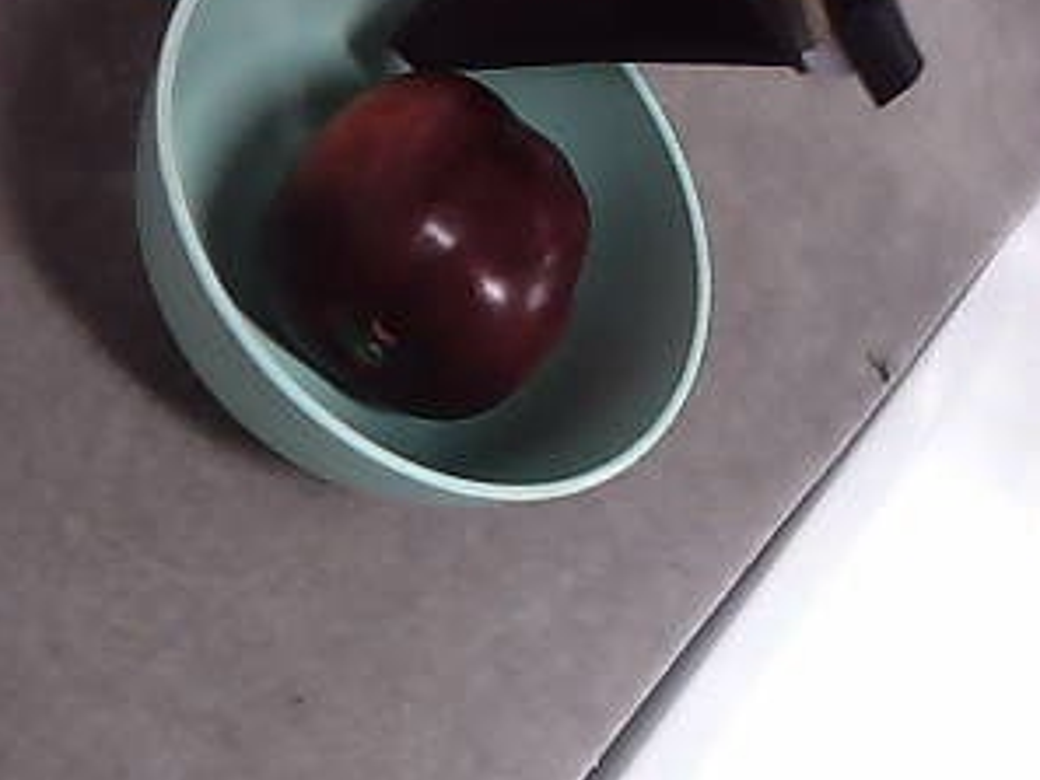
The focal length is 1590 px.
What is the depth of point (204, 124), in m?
0.323
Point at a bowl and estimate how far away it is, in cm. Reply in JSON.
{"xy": [204, 288], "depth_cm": 26.9}
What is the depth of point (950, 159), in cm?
49.4
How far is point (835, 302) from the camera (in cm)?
44.7
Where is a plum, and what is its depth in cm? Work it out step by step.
Position in the image: (435, 236)
Edges: (302, 148), (556, 351)
Size in the image = sqrt((556 - 302)**2 + (351 - 148)**2) = 325 px
Actual size ~ 6.3 cm
Depth = focal length * actual size / size in the image = 1590 * 6.3 / 325 = 30.8 cm
